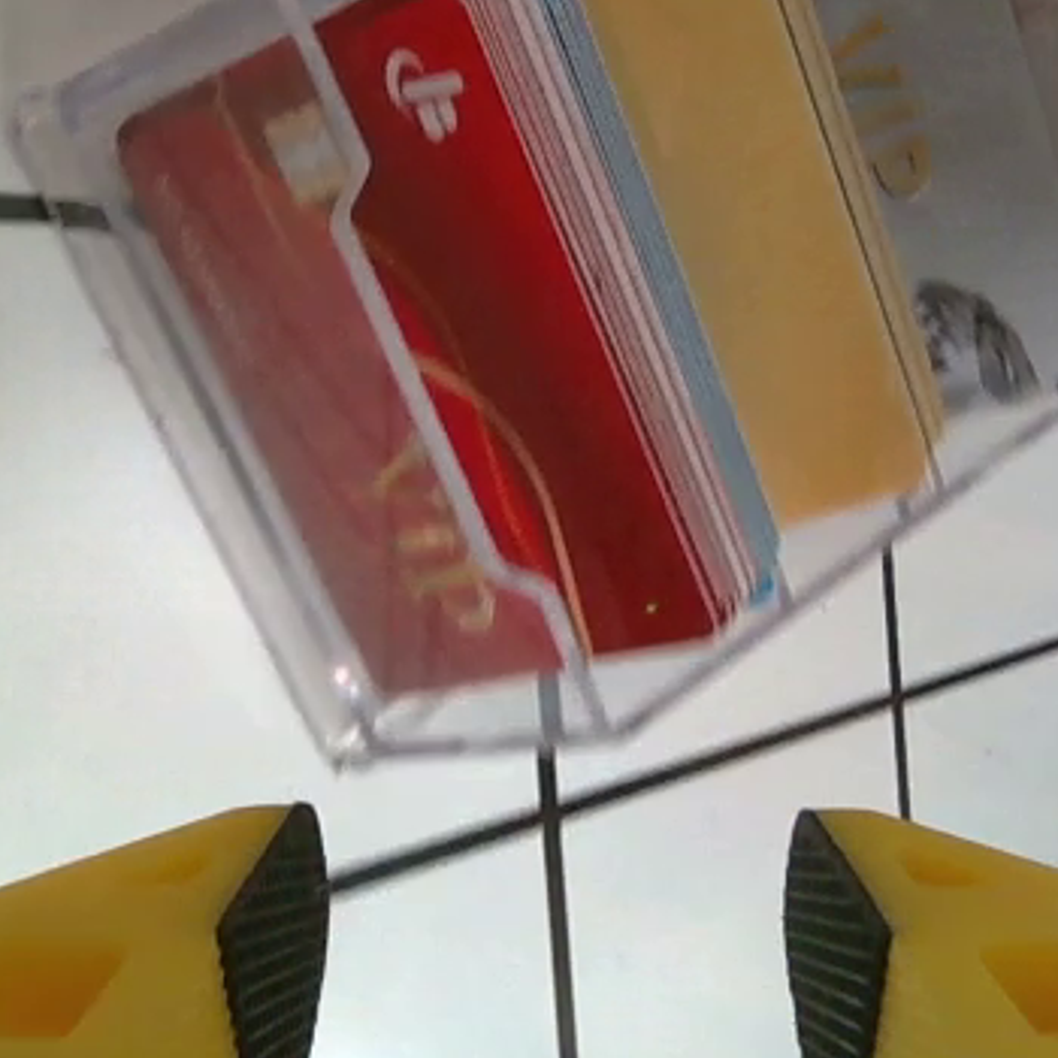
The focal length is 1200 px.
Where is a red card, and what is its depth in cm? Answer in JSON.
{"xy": [454, 216], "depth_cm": 14.1}
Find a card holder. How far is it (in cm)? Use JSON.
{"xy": [467, 569], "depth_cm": 15.6}
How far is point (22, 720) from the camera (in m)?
0.154
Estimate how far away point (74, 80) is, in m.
0.161
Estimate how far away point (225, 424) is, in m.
0.170
